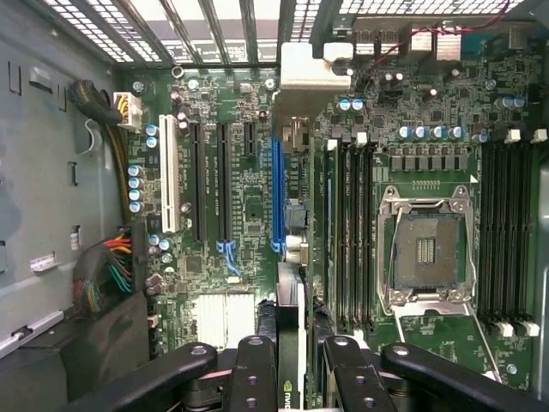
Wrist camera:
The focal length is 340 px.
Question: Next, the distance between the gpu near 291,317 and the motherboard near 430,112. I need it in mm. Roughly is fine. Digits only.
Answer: 208

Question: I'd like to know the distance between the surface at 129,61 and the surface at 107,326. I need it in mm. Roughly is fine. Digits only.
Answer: 180

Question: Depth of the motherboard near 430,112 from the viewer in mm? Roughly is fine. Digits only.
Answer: 259

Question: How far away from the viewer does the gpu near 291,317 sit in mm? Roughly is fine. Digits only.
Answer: 131

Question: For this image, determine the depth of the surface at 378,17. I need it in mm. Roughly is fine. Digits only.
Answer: 220

